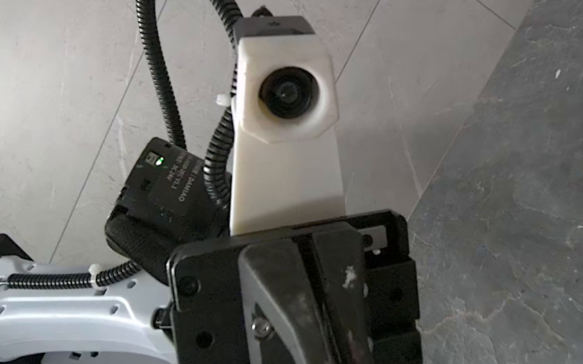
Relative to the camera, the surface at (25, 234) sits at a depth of 76.5 cm.
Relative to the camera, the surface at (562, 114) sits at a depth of 43.4 cm.
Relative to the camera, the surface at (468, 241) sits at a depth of 50.7 cm.
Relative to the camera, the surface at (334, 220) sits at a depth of 20.4 cm.
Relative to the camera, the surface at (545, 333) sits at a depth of 35.1 cm.
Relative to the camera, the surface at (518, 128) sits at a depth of 49.8 cm.
